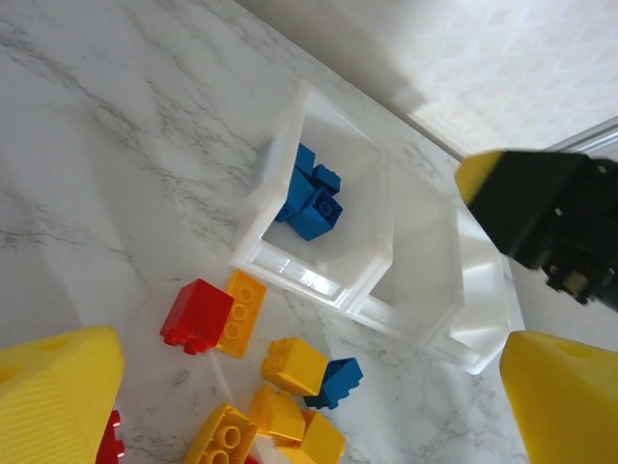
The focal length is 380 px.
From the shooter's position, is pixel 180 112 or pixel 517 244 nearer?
pixel 517 244

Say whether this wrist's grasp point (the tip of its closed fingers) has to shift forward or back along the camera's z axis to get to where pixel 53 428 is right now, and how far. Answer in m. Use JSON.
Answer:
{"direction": "back", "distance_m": 0.026}

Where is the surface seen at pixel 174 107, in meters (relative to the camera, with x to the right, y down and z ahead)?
(-0.121, -0.111, 0.342)

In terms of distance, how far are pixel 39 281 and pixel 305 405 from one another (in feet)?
0.73

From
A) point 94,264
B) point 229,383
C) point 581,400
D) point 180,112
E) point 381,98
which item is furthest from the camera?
point 381,98

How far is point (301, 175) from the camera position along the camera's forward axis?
1.218 ft

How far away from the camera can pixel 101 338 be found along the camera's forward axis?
0.09 metres

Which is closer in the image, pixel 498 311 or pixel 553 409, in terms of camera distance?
pixel 553 409

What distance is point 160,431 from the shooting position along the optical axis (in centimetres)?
24.6

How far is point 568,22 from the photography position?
1.683 feet

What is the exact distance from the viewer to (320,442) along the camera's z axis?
28.6 cm

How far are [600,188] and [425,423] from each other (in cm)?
33.8

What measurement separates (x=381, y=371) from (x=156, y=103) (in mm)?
344

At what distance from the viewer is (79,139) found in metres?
0.28

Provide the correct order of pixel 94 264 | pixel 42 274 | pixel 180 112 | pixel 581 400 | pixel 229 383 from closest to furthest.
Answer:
pixel 581 400 → pixel 42 274 → pixel 94 264 → pixel 229 383 → pixel 180 112

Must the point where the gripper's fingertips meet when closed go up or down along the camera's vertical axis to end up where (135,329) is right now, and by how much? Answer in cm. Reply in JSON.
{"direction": "down", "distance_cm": 3.8}

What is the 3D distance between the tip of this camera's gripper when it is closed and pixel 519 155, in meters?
0.16

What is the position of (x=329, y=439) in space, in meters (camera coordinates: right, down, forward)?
(0.017, 0.162, 0.292)

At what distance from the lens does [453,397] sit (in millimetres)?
470

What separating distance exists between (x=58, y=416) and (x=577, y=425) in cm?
10.0

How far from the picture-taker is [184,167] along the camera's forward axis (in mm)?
329

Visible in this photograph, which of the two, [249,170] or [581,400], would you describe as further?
[249,170]

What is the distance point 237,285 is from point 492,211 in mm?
199

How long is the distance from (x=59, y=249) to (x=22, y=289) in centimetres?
3.1

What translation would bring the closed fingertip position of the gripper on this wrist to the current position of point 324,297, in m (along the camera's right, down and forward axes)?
(0.014, 0.030, 0.242)

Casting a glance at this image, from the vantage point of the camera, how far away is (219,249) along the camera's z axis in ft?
1.06

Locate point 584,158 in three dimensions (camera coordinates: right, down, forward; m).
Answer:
(0.130, -0.034, 0.176)
